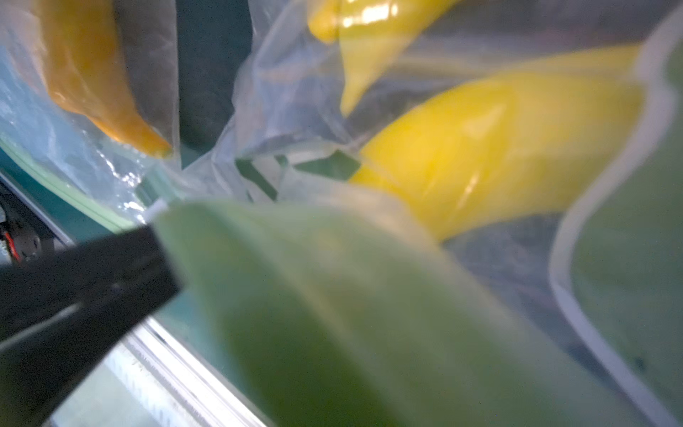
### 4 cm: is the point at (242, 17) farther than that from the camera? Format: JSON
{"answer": true}

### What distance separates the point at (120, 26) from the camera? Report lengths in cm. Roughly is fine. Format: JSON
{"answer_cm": 12}

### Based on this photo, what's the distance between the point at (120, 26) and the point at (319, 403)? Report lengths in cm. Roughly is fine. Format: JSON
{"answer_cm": 18}

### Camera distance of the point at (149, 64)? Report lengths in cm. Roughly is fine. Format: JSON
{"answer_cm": 12}

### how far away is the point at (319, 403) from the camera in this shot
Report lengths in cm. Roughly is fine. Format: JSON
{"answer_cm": 6}

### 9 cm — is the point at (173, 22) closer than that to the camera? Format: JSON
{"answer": false}

